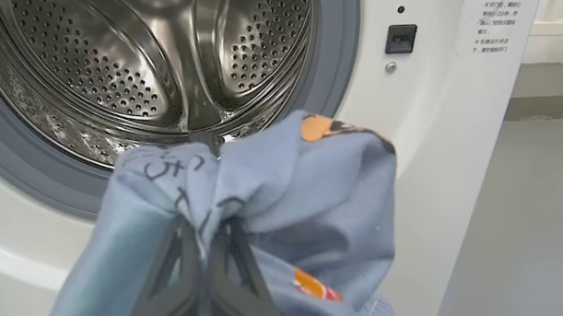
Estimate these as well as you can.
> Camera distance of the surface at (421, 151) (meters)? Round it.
0.39 meters
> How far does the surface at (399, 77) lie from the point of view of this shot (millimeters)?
370 millimeters
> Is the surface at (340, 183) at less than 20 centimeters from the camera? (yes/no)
yes
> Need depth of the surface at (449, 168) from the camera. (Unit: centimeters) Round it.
40 centimeters
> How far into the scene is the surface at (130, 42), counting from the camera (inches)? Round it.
25 inches
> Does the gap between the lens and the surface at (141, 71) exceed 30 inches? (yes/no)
no
